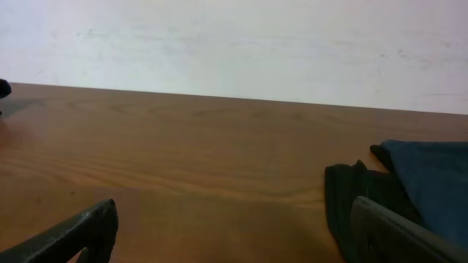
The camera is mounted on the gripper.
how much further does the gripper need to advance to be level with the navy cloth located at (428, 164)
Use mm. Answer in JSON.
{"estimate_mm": 227}
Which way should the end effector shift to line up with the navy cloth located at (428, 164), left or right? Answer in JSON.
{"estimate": "right"}
